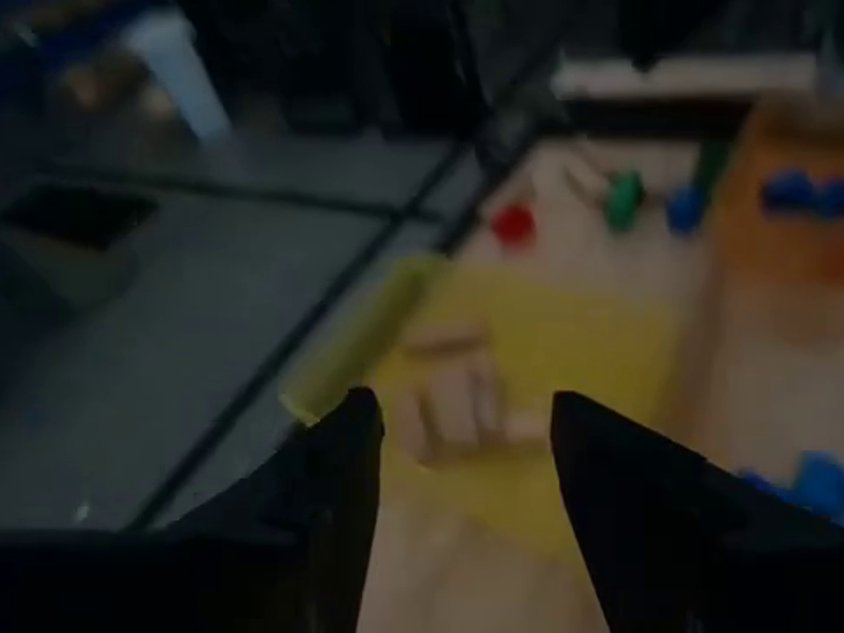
### Is the yellow tray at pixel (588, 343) right of the gripper or left of it? Answer in JSON.
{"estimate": "right"}

### How far forward is the yellow tray, measured from the fingertips along where the gripper points, in metres? Answer in JSON.
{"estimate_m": 0.344}

